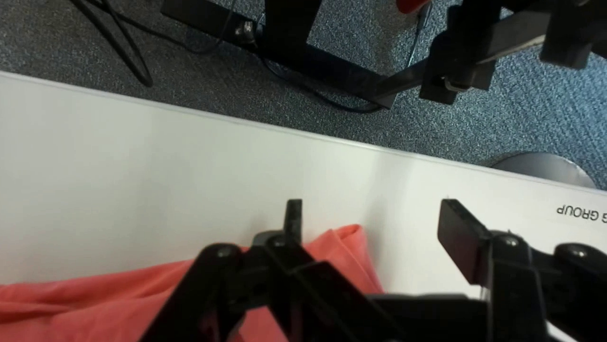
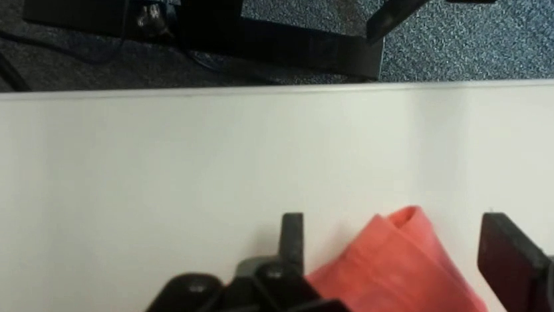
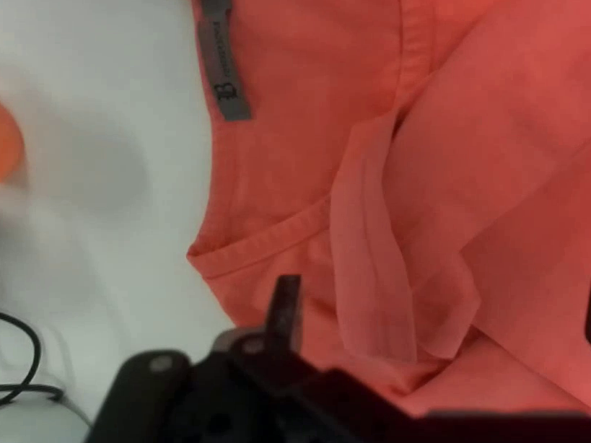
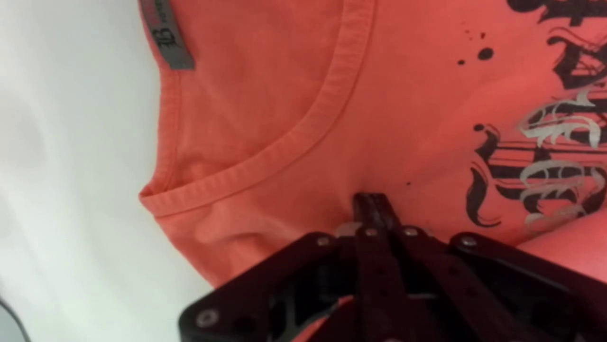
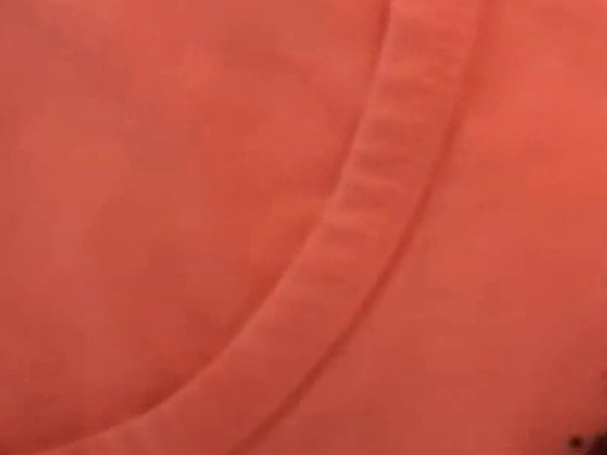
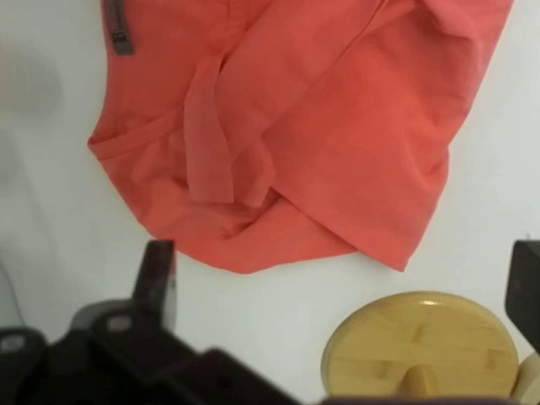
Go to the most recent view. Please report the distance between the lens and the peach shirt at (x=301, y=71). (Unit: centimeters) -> About 38.3 centimeters.
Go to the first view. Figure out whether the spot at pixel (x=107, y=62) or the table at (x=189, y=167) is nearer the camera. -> The table at (x=189, y=167).
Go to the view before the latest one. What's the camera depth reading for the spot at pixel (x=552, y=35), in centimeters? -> About 16.3 centimeters.
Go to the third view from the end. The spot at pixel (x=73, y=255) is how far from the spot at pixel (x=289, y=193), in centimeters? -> About 18.4 centimeters.
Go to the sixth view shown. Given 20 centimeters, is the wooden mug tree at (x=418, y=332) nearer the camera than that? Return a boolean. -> False
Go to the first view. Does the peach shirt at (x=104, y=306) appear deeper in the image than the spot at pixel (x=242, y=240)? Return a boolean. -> False
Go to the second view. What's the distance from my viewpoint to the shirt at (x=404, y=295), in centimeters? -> About 17.5 centimeters.
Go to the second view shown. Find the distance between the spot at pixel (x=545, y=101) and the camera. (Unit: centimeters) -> About 20.0 centimeters.
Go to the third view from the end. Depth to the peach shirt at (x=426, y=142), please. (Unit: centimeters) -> About 15.1 centimeters.
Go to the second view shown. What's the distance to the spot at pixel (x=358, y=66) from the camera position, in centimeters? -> About 91.7 centimeters.
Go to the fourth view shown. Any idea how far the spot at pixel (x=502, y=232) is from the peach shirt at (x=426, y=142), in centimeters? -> About 5.5 centimeters.
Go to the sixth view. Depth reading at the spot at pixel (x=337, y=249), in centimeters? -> About 49.6 centimeters.
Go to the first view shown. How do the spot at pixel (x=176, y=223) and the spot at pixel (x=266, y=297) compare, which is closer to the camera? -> The spot at pixel (x=266, y=297).
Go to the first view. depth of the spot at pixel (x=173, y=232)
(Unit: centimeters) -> About 21.0 centimeters.
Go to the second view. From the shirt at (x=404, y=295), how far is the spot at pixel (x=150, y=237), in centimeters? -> About 9.7 centimeters.
